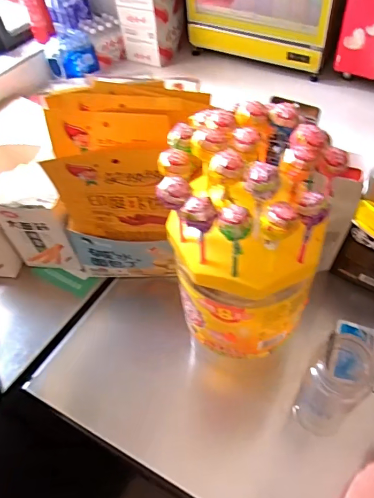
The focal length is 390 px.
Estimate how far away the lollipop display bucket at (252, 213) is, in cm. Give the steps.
Edge pixels: (252, 101), (252, 357)
True span ≈ 24.3 cm
Apparent span = 357 − 101 = 256 px
Depth = focal length × true span ÷ apparent span = 390 × 24.3 ÷ 256 = 37.0 cm
